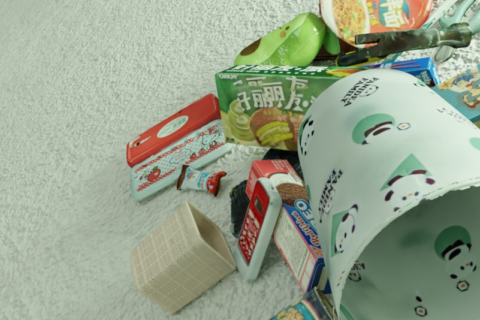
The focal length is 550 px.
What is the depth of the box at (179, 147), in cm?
98.5
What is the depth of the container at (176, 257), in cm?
74.8
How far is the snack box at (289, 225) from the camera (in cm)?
70.1
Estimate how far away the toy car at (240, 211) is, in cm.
79.3
